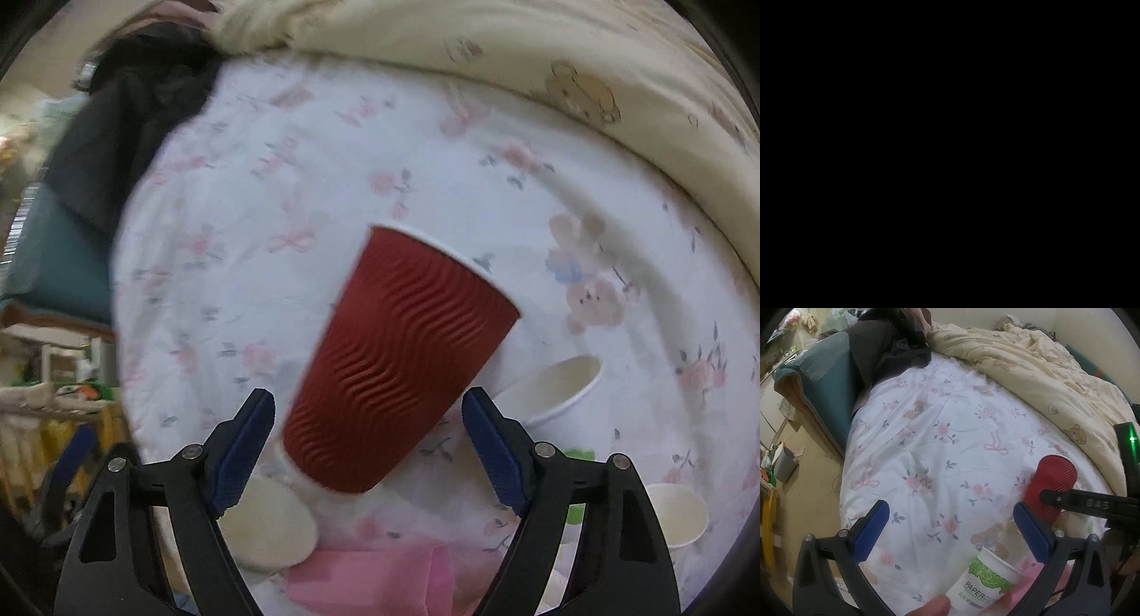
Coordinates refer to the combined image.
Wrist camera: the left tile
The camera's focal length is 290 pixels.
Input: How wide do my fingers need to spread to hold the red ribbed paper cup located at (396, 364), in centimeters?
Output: ~6.3 cm
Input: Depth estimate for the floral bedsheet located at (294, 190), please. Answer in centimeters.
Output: ~22.1 cm
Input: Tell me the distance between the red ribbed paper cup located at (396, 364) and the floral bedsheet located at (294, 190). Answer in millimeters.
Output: ~183 mm
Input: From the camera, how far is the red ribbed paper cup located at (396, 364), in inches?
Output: ~4.2 in
